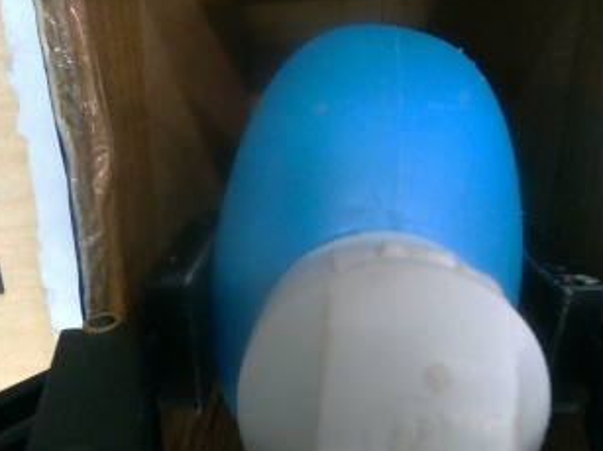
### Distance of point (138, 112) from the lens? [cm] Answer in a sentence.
The camera is separated from point (138, 112) by 8.8 centimeters.

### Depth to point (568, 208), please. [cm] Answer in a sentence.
Measured from the camera, point (568, 208) is 8.3 centimeters away.

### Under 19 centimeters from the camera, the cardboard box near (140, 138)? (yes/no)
Yes.

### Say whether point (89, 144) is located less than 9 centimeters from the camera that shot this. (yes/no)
Yes.

